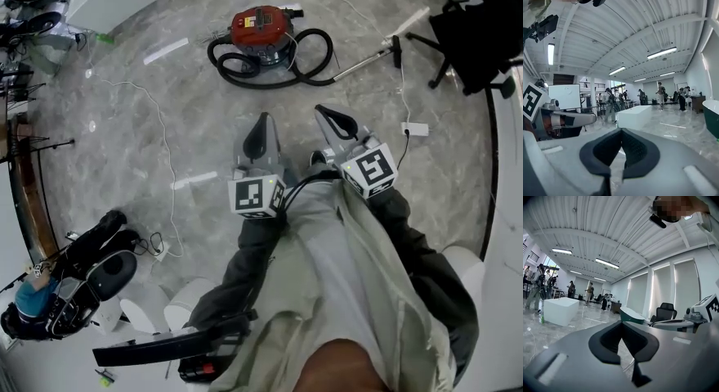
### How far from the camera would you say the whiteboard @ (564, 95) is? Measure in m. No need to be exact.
1.9

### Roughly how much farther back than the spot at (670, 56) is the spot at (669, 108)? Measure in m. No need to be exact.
1.5

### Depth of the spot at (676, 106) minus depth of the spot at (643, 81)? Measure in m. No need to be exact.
-1.4

